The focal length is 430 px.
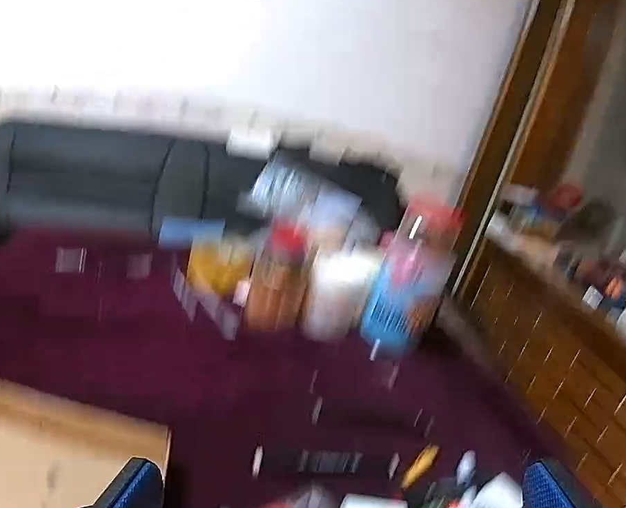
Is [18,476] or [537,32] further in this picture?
[537,32]

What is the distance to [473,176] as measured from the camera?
1.736 m

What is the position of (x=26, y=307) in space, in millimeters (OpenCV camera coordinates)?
(-378, 50, 465)

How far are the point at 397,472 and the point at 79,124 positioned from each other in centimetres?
161.7

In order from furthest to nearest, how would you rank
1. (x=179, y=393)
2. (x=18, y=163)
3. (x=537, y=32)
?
(x=537, y=32) > (x=18, y=163) > (x=179, y=393)

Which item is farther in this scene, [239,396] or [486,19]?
[486,19]

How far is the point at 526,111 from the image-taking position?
1551 millimetres

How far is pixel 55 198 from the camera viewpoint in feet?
4.426

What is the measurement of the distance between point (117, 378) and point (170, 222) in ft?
3.737

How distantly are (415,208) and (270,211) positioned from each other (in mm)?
995

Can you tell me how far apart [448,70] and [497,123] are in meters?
0.361

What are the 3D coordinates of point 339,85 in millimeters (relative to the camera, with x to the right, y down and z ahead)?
(105, -737, 1742)

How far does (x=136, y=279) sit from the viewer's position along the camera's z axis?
2.019 feet

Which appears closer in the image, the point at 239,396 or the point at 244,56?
the point at 239,396

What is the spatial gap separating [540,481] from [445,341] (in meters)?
0.600

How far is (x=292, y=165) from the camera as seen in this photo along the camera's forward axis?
63.67 inches

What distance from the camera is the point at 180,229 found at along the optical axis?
1.492 metres

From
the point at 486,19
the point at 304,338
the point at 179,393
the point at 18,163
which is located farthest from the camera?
the point at 486,19

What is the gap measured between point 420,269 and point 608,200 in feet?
3.715

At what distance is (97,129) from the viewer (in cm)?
140.9

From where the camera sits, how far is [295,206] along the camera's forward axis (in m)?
1.512

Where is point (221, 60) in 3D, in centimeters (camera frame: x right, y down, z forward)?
(-37.7, -81.2, 159.6)

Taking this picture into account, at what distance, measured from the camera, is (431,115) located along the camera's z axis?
1.864 metres
